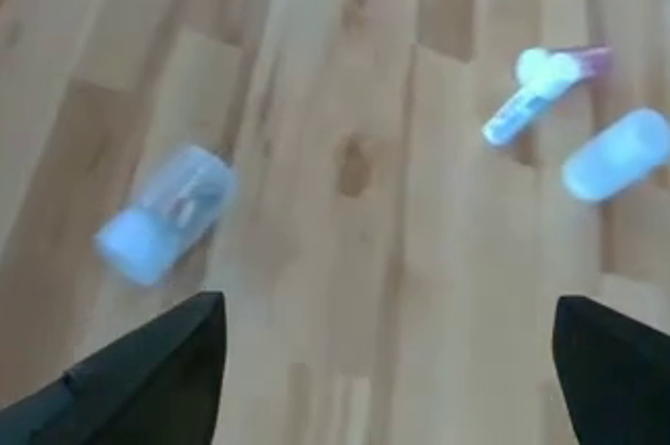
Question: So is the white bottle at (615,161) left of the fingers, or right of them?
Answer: Right

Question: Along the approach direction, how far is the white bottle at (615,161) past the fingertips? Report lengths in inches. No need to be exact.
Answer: 10 inches

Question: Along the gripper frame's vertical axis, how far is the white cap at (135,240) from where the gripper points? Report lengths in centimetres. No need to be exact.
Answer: Down 5 centimetres

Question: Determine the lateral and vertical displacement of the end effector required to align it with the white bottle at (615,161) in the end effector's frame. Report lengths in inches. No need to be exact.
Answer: Right 6 inches; down 2 inches

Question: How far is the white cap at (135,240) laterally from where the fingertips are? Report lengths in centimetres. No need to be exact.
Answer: Left 10 centimetres

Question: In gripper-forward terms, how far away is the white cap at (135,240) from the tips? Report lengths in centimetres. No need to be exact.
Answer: 17 centimetres

